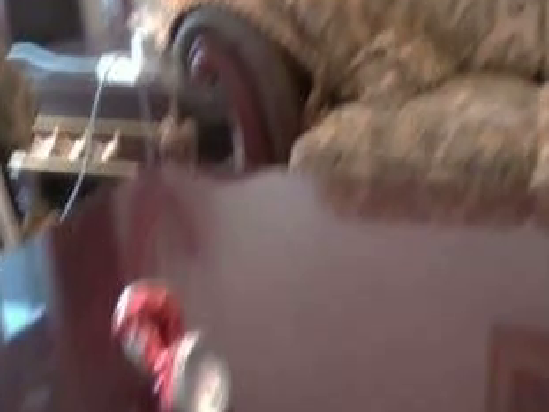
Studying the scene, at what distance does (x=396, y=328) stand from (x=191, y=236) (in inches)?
12.34

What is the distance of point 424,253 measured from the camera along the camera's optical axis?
0.632 meters

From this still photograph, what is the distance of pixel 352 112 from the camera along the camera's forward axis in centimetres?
134.9

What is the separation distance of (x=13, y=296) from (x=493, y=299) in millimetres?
501

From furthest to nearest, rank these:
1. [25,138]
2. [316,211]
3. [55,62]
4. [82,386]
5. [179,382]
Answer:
[55,62] → [25,138] → [316,211] → [82,386] → [179,382]

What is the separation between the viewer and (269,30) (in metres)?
1.354

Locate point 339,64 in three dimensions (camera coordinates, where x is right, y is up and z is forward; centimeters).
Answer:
(16.4, 25.4, 141.7)

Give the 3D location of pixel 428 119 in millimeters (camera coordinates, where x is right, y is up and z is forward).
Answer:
(340, 141, 1257)

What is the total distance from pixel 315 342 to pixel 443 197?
0.345 m

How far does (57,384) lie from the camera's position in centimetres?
49.3

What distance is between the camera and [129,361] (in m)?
0.511

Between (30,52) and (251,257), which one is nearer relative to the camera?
(251,257)

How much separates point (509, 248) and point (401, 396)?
26.8 cm

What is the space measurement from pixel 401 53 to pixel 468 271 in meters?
0.910

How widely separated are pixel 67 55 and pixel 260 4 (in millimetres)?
831

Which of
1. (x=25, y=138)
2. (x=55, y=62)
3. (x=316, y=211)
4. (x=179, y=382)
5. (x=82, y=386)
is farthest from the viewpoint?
(x=55, y=62)

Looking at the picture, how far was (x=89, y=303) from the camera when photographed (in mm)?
610

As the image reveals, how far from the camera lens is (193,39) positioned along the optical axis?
1.394 m

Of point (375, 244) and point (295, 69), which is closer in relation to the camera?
point (375, 244)

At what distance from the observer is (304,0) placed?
56.37 inches

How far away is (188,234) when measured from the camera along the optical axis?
736 mm

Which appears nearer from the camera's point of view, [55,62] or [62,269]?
[62,269]

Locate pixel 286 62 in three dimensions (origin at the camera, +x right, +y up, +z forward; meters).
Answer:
(0.035, 0.245, 1.364)
